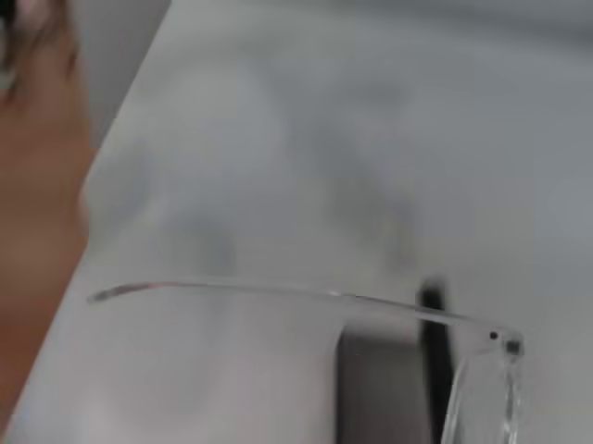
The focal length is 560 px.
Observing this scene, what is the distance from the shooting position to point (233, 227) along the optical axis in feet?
1.523

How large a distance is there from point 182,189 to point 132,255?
79 millimetres

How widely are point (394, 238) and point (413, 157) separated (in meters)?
0.116

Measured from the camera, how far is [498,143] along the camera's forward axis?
607 mm

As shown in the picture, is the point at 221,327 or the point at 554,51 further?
the point at 554,51

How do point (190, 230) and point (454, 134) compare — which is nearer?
point (190, 230)

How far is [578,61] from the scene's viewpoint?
2.479 ft

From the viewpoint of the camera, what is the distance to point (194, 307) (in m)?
0.410

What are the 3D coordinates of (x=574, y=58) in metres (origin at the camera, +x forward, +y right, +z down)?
(0.759, 0.363, -0.221)

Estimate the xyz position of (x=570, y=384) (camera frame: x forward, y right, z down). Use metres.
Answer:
(0.425, 0.200, 0.121)

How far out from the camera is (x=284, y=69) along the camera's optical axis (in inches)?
24.83

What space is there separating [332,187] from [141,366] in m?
0.232

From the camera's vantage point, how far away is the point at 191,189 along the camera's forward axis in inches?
19.04

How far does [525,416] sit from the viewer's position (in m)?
0.401

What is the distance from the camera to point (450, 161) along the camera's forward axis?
1.876 feet

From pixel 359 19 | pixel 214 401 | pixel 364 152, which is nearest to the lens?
pixel 214 401

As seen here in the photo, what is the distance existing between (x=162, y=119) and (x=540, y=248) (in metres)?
0.372

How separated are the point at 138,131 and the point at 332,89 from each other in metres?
0.219

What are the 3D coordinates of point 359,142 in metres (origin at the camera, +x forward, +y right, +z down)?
(0.568, 0.057, -0.082)

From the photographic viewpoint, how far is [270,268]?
17.47 inches

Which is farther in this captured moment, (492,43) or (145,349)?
(492,43)

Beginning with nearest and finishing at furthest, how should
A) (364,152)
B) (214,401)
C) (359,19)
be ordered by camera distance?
(214,401) → (364,152) → (359,19)

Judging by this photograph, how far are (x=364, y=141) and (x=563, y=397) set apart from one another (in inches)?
11.53
